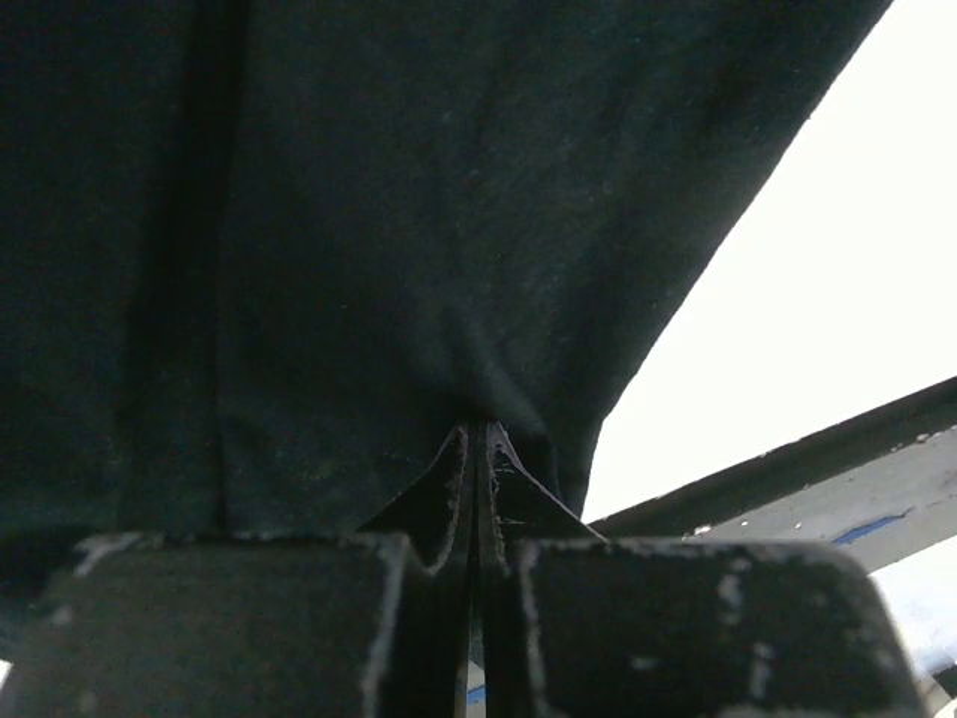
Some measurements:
L/R offset to the black cloth seen at (374, 226) from the tips (meters)? A rough figure will do.

left: 0.02 m

would 0.025 m of forward travel leave the gripper short of the black cloth seen at (374, 226)
Reply YES or NO.

NO

